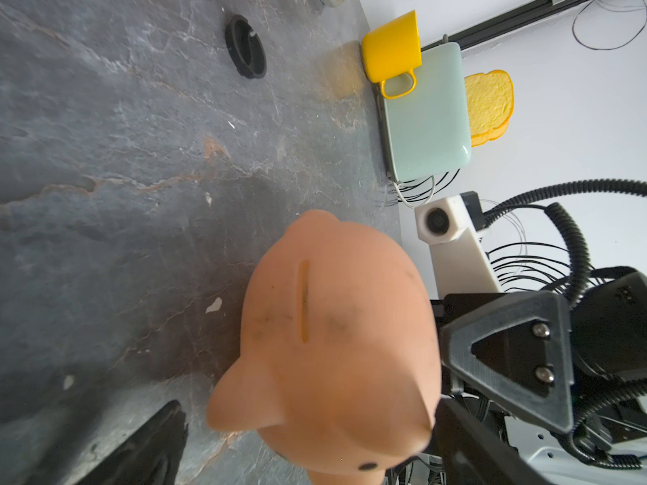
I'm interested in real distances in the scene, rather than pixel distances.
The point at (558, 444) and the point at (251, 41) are 52.1 cm apart.
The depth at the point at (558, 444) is 34.5 cm.
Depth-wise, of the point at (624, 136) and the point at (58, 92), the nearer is the point at (58, 92).
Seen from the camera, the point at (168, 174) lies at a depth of 12.5 cm.
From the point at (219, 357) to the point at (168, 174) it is 9.1 cm.
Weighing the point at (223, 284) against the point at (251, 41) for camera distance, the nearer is the point at (223, 284).
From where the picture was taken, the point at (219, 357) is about 14.2 cm away.
